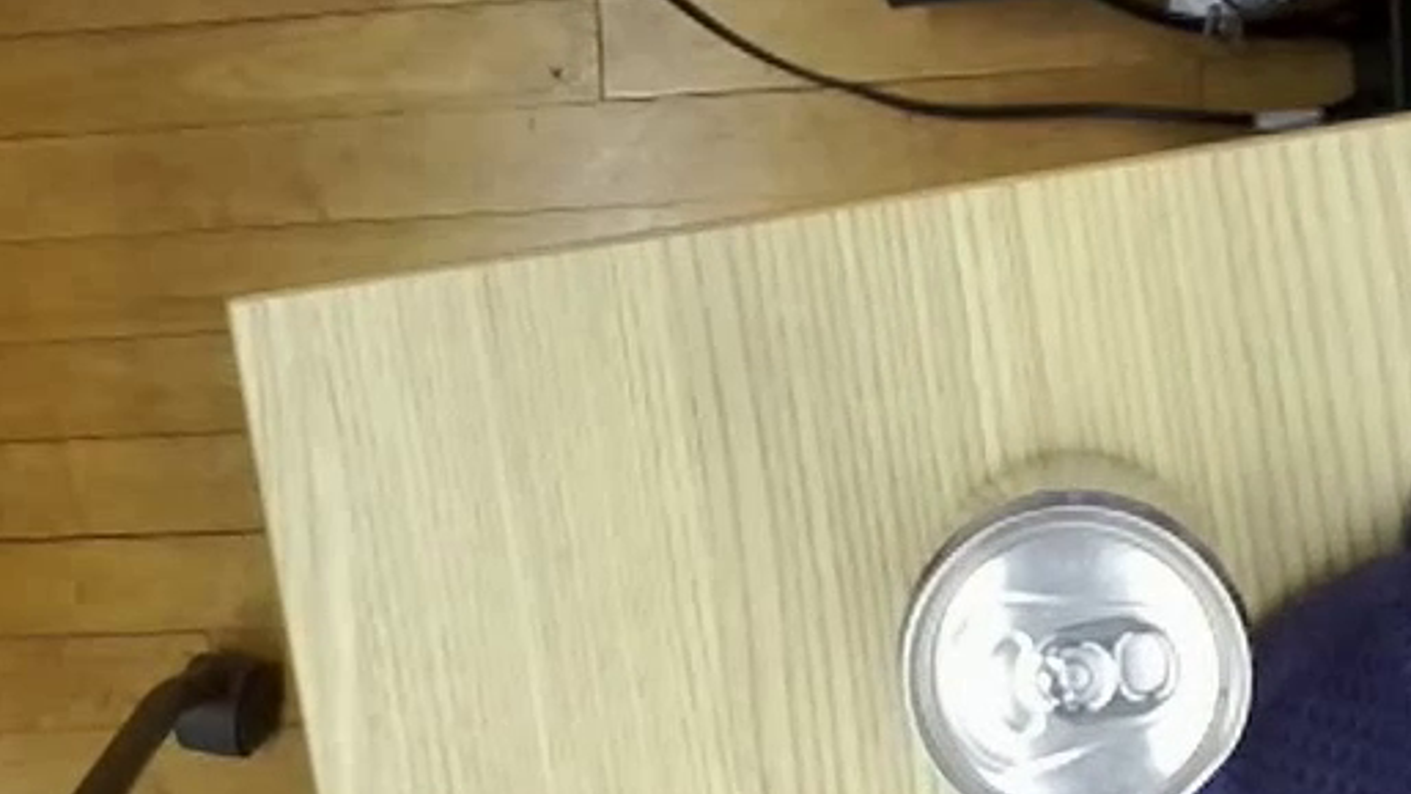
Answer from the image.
Quick check: width of the silver can (meters)? Answer: 0.056 m
